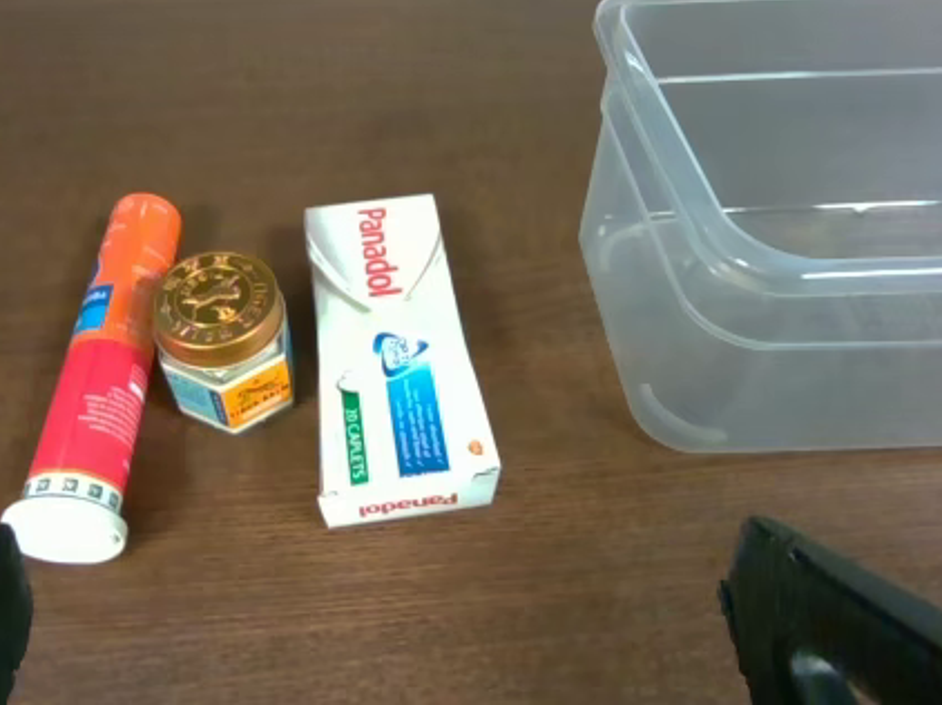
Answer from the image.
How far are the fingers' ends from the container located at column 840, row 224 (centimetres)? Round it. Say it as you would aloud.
Thirty centimetres.
